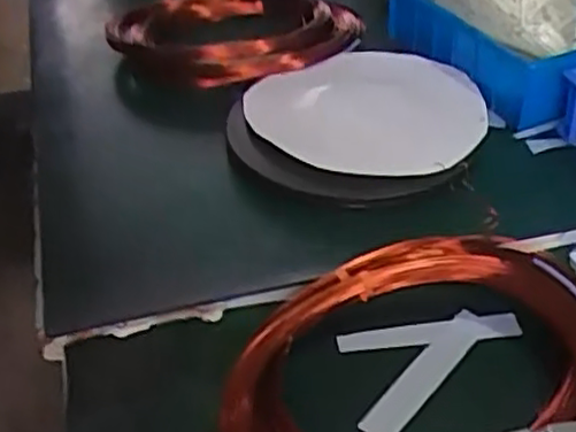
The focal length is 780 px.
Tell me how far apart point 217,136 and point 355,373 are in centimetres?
24.8

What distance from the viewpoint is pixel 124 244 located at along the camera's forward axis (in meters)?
0.582

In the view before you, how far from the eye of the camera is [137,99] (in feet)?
2.383

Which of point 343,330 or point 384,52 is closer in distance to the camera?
point 343,330

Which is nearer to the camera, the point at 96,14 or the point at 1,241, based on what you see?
the point at 96,14

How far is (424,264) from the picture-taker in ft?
1.522

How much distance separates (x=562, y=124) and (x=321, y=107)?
0.196 m

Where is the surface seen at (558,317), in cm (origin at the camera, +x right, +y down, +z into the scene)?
(16.1, 6.1, 45.9)

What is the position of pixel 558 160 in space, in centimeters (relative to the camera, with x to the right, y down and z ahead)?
(20.7, -4.3, 59.0)

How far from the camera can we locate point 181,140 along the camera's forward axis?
0.650 meters

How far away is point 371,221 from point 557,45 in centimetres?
27.1

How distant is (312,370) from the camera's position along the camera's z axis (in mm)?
452

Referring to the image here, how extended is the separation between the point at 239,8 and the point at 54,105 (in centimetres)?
20.9

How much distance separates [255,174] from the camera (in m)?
0.568

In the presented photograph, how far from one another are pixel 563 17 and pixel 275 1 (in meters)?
0.307

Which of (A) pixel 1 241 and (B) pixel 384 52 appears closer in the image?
(B) pixel 384 52

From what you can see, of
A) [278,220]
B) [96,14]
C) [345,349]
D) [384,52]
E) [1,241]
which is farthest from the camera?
[1,241]

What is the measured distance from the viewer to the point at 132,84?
0.735 metres

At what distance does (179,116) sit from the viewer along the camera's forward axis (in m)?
0.675

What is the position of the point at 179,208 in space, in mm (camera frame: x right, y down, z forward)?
(-82, -6, 594)

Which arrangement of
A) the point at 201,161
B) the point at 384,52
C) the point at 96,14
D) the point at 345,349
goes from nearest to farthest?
the point at 345,349
the point at 201,161
the point at 384,52
the point at 96,14

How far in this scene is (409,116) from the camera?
61.9cm

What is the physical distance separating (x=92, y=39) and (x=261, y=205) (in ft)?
1.214
